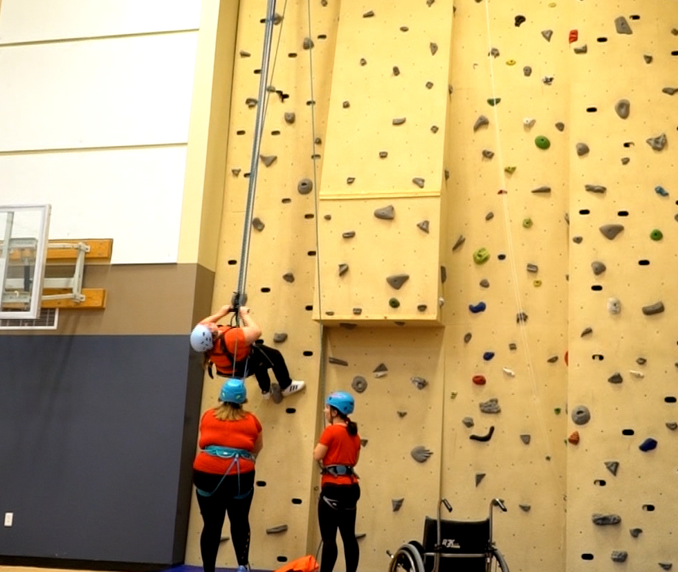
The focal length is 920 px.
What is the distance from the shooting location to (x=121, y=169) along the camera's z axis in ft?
23.7

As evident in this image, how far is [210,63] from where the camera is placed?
283 inches

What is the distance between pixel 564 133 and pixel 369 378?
2.30 meters

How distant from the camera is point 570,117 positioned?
6642 millimetres

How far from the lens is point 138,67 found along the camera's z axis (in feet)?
24.2

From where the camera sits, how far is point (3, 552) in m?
6.75

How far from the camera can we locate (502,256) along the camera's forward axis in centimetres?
670

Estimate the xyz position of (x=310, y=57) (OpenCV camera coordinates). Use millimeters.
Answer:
(-229, -1823, 7392)

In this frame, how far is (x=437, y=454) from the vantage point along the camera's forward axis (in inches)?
253

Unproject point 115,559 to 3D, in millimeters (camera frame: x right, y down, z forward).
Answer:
(-1585, 1941, 6546)

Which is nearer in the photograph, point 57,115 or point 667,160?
point 667,160

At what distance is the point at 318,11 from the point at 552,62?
6.33 ft

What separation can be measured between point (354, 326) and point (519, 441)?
56.0 inches

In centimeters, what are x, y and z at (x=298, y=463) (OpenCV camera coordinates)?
(-29, 126, 659)

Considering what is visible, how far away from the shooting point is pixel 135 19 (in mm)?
7460

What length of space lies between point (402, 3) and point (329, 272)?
223 centimetres

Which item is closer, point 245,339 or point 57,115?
point 245,339

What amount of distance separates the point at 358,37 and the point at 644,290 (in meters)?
2.89

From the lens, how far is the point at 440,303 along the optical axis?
254 inches

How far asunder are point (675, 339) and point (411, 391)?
1.81 metres
